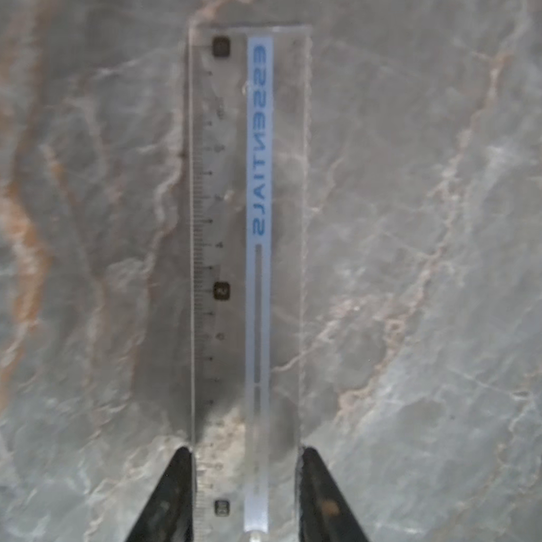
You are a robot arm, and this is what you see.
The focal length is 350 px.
My fingers reach the long straight ruler at (247, 64) once I move 0.1 inches to the left, 3.5 inches up and 1.2 inches forward.
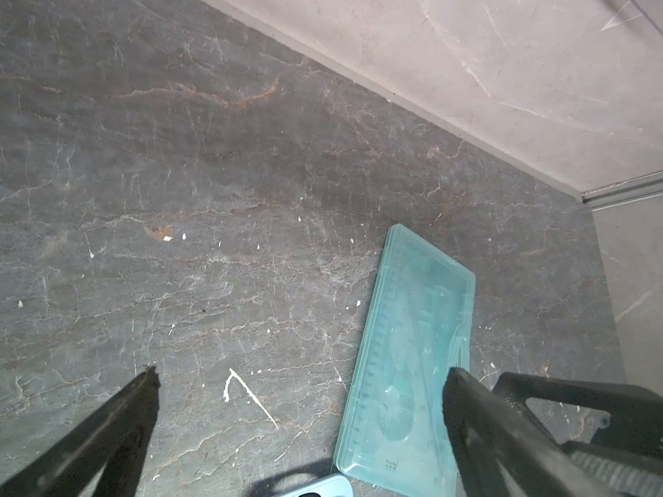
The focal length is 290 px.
My fingers reach the lid at (393, 450) once I move 3.9 inches to the right, 9.9 inches down and 4.4 inches forward.
